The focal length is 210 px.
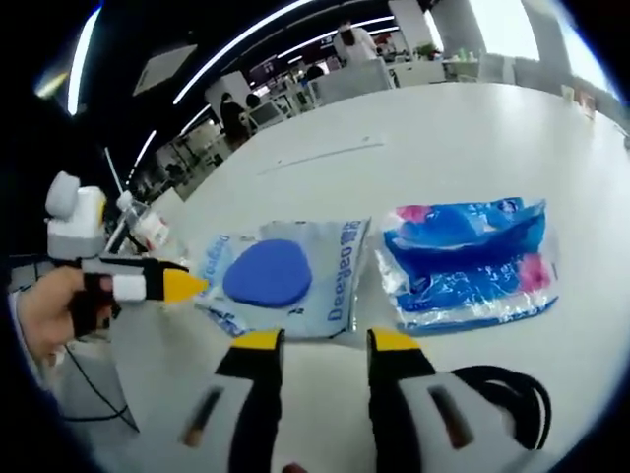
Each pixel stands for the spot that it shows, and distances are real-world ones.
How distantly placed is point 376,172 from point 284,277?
0.18 m

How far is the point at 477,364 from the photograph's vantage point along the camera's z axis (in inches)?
3.22

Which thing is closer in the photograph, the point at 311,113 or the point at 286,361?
the point at 286,361

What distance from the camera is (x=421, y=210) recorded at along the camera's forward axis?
0.17 m

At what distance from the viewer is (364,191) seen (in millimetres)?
238

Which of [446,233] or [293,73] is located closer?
[446,233]

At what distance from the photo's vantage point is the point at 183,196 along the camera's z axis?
13.656 ft

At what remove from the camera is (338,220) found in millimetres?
223

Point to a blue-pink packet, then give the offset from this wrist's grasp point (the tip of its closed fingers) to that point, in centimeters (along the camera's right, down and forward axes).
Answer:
[467,260], offset (8.4, -4.1, -1.4)

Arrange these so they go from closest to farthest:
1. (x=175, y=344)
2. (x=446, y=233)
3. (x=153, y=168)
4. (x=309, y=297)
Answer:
(x=446, y=233) < (x=309, y=297) < (x=175, y=344) < (x=153, y=168)

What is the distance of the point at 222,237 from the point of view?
0.26 meters

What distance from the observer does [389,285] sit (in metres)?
0.12

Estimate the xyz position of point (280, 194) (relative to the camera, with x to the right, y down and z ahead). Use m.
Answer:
(-0.071, -0.073, 0.323)

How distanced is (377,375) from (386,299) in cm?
7.4

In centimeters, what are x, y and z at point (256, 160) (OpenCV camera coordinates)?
(-20.0, -23.7, 56.0)

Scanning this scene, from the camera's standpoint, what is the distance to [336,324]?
0.14 m

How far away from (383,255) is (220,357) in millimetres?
176

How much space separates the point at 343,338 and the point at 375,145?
300 millimetres
